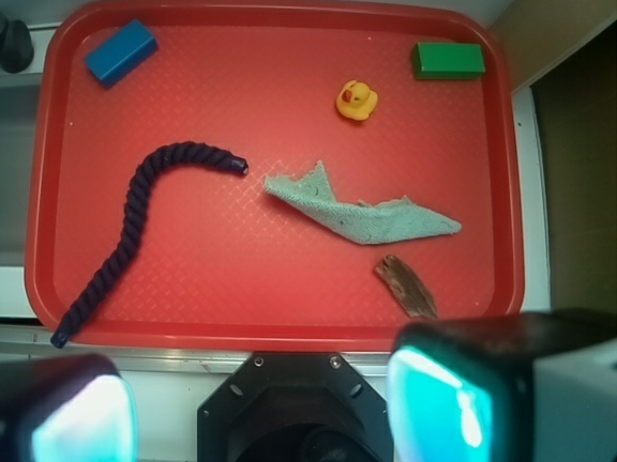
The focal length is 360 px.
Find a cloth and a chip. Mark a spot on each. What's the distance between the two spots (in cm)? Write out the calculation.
Cloth: pixel (367, 214), depth ≈ 28.1 cm
Chip: pixel (405, 287), depth ≈ 28.9 cm
Offset in the image plane ≈ 6.8 cm
Depth offset = 28.9 - 28.1 = 0.8 cm
Total distance = √(offset in the image plane² + depth offset²) = √(6.8² + 0.8²) = 6.8 cm
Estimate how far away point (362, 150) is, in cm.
30.4
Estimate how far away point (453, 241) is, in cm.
29.8
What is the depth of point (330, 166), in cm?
30.2
